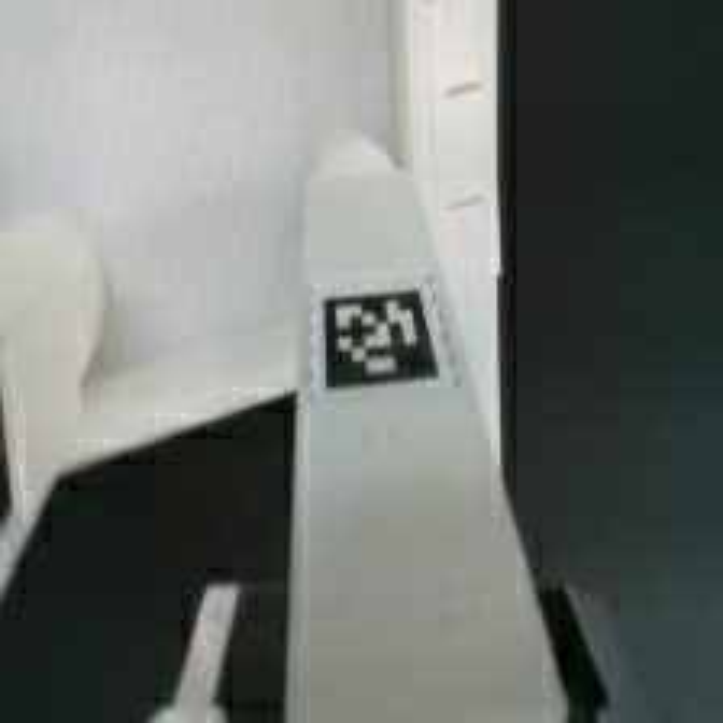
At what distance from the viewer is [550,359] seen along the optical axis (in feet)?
0.696

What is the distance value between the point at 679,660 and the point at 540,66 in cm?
18.6

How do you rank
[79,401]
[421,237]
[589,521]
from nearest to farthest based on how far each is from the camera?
[421,237]
[79,401]
[589,521]

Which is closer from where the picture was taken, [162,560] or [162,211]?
[162,211]

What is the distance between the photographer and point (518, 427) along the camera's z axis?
21.6 cm

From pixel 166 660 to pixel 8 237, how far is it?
109mm

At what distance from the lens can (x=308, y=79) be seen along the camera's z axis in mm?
176

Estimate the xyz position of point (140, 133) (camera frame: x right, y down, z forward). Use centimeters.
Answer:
(-7.5, -4.2, 17.1)

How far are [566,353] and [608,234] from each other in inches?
1.23

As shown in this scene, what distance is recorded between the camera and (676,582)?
0.246 meters

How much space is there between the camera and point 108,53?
0.165 meters

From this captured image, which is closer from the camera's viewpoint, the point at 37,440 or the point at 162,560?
the point at 37,440

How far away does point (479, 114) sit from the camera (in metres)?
0.160

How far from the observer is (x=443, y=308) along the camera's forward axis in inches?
4.05

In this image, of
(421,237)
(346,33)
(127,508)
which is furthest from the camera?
(127,508)

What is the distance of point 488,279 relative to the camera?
0.172m

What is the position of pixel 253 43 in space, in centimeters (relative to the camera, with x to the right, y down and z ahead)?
(-3.8, -5.9, 17.1)

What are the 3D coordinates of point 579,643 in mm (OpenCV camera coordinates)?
(34, 26, 82)

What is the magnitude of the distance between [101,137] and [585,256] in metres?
0.181

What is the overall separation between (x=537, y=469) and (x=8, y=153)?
209 mm

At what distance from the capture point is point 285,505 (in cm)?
20.6

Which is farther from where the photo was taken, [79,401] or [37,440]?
[79,401]

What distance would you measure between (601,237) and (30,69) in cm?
20.7
